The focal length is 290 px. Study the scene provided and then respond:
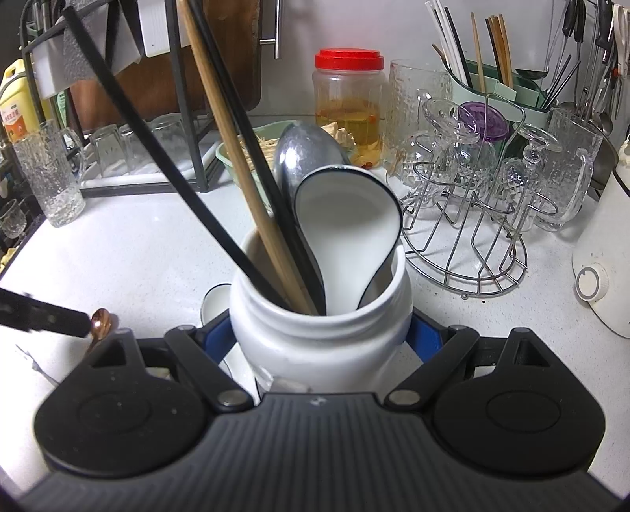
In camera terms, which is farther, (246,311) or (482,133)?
(482,133)

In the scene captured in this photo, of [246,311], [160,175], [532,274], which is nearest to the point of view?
[246,311]

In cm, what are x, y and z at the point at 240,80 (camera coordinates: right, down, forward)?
(-10.8, -22.3, 34.5)

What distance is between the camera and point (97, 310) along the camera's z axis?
210mm

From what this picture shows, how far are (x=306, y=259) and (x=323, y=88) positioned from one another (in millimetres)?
311

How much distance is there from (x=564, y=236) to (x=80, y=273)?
0.635m

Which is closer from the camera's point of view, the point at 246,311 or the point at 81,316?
the point at 246,311

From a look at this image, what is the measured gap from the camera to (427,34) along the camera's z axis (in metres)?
0.331

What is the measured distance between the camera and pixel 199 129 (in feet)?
1.110

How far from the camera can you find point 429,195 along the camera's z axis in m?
0.291

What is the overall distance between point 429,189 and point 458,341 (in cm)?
23.5

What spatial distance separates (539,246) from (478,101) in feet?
0.646

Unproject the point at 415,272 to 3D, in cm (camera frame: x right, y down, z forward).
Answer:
(9.1, 2.8, 26.6)

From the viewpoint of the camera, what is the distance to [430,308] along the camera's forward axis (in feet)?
0.776

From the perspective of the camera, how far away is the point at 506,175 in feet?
0.837

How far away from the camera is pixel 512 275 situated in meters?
0.259

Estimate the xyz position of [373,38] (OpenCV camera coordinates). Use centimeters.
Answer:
(8.0, -30.4, 35.0)

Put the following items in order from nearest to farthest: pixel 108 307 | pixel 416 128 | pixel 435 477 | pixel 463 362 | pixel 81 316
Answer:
pixel 435 477
pixel 463 362
pixel 81 316
pixel 108 307
pixel 416 128

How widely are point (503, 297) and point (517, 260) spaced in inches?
2.36

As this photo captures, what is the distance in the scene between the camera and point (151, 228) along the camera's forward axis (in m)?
0.315

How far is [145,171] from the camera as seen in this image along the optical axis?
0.385m

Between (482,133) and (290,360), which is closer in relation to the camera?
(290,360)

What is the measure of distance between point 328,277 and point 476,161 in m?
0.232
